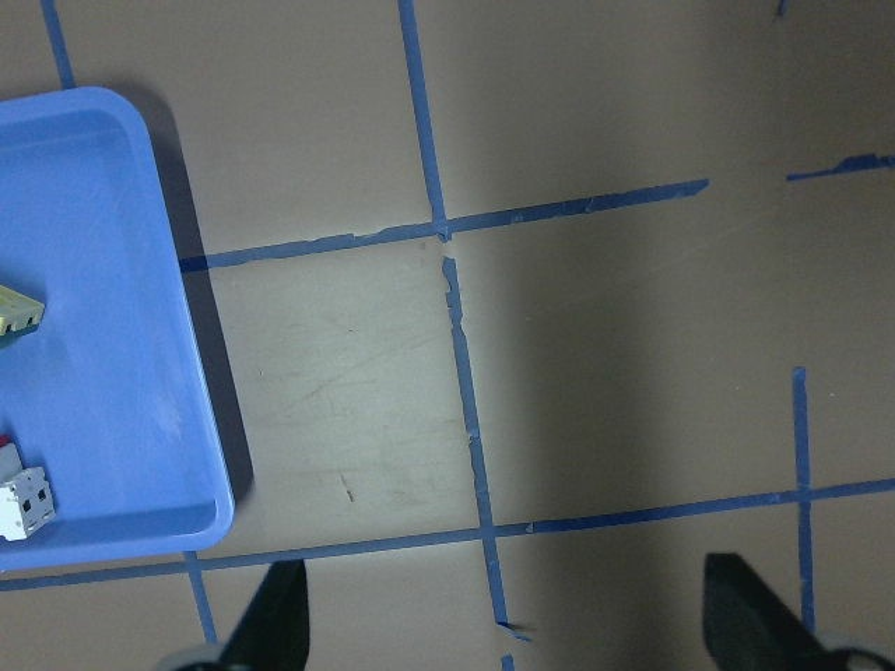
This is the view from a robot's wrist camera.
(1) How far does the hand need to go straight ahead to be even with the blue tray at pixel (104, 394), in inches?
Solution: 13.0
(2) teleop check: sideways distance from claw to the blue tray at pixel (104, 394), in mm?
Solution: left 279
